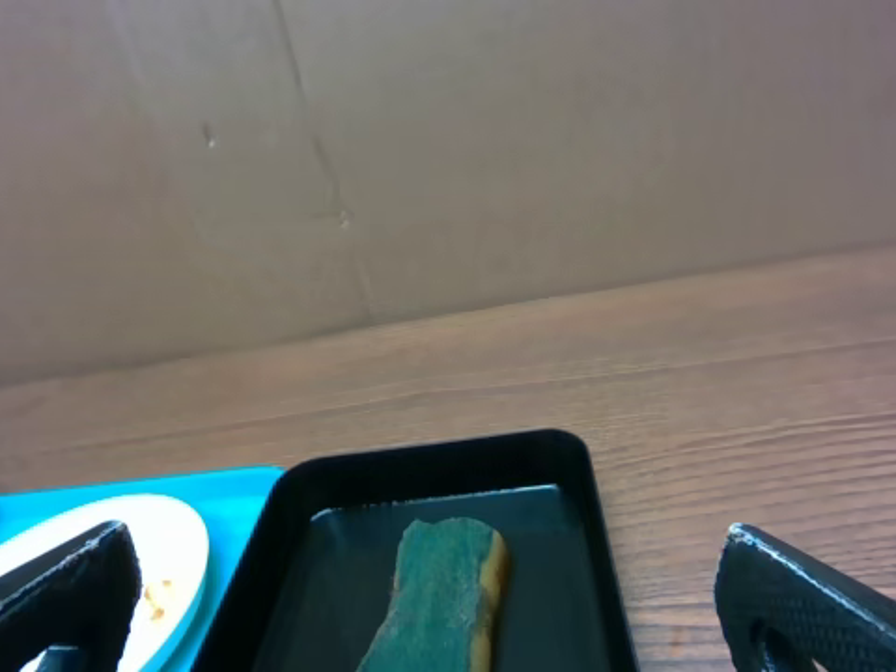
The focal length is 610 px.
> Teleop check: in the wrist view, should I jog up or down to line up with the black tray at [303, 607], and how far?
Down by 19.5 centimetres.
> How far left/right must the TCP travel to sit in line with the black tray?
Left by 6.5 centimetres.
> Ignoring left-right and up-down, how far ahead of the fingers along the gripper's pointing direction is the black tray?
16.0 centimetres.
